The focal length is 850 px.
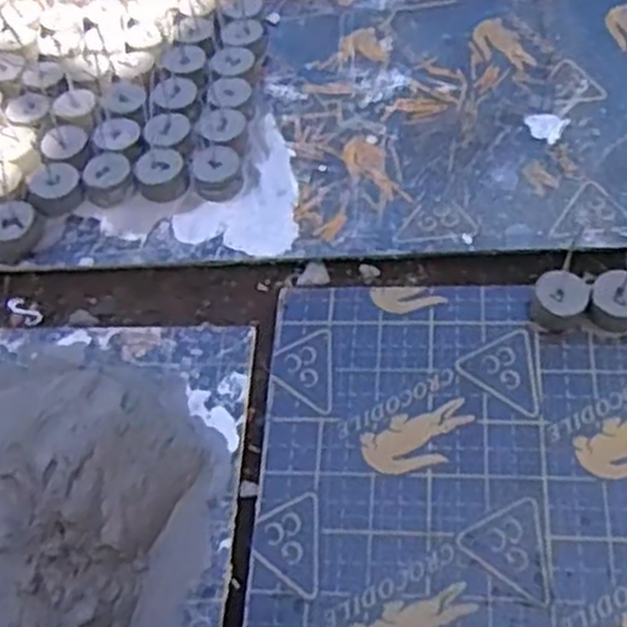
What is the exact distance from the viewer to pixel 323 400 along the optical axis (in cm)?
83.4

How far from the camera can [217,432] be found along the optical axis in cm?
83.0

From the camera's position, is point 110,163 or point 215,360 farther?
point 110,163

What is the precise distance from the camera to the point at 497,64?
1.025m

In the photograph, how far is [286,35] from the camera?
1.106 metres

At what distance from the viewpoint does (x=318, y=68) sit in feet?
3.478

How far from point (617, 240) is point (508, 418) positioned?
0.749 feet

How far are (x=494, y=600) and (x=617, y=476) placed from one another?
0.157 metres

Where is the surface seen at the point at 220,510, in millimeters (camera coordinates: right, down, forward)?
(-83, 180, 798)

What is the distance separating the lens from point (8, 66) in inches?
42.66

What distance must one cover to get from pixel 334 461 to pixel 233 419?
0.109 meters

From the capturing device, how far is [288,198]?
3.101 feet

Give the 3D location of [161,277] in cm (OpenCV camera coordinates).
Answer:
(-16.2, -4.0, 92.6)

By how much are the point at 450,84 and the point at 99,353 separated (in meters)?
0.518

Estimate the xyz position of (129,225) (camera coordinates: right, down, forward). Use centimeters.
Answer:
(-20.2, -9.9, 95.2)

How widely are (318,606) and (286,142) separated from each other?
0.517 m

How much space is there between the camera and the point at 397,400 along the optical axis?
82.1 cm

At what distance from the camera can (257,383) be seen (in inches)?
33.63

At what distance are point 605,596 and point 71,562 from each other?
453mm
